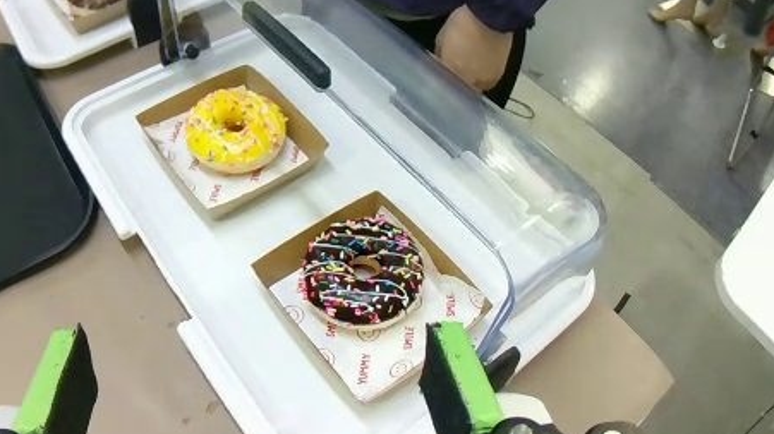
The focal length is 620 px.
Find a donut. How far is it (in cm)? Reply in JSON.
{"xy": [371, 242], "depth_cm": 47.1}
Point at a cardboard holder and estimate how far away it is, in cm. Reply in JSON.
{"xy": [302, 131], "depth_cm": 57.2}
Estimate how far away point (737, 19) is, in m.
2.048
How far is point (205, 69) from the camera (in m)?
0.650
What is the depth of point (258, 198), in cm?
54.4
